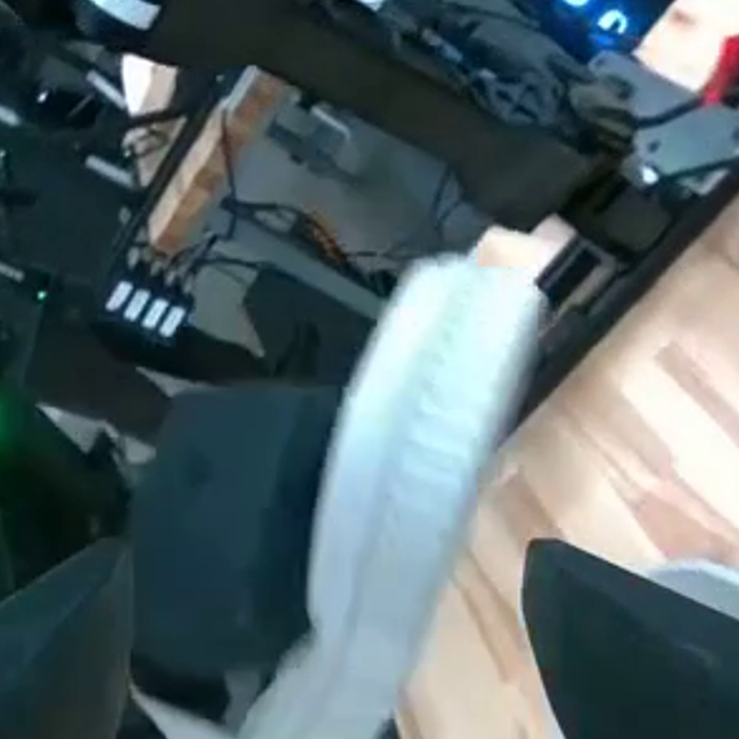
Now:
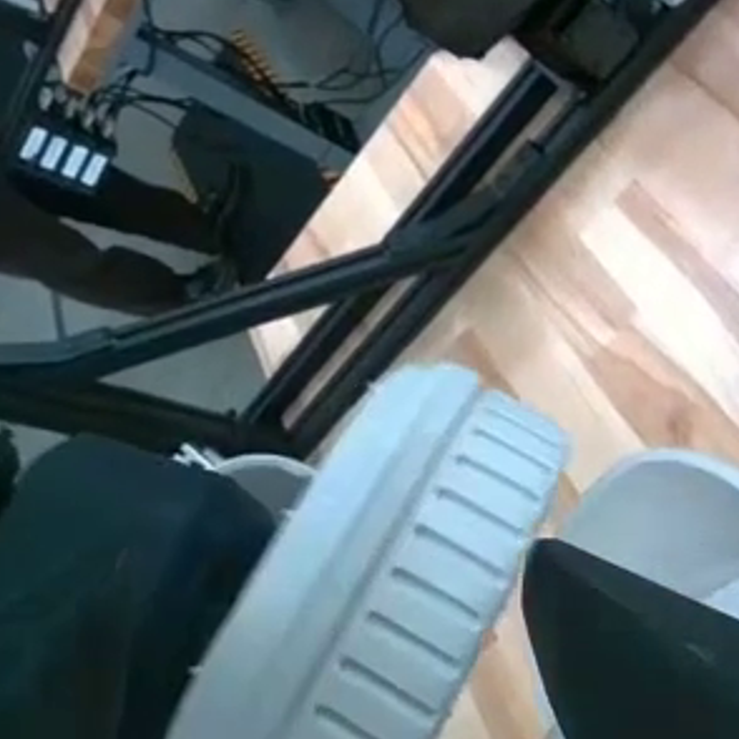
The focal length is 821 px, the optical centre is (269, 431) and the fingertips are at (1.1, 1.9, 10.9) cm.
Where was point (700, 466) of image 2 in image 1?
[724, 577]
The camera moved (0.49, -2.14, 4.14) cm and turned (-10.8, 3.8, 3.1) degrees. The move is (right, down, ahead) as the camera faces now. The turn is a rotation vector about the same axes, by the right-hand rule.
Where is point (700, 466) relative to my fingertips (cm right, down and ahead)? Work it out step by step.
Match in image 1: (724, 577)
Lens distortion: small
With the camera's turn undone = (724, 577) rotated by (10.8, -3.8, -3.1) degrees = (653, 396)
Parallax in y = 396 - 466 = -70 px
Pixels from centre = 396 - 431 = -35 px
Depth = (focal length · move down - pixels from centre · move ahead) / parallax = (821 · (-2.14) - (-35) · 4.14) / (-70) = (-1756.94 - (-144.9)) / (-70) = -1612.04 / (-70) = 23.0 cm
Right of the camera = (x - centre x) · depth / focal length = (700 - 269) · 23.0 / 821 = 12.1 cm
Down from the camera = (y - centre y) · depth / focal length = (466 - 431) · 23.0 / 821 = 1.0 cm
From the fingertips = (right, down, depth) - fingertips = (12.1, 1.0, 23.0) - (1.1, 1.9, 10.9) = (11.0, -0.9, 12.1) cm
Is that point where the fingertips would close? no
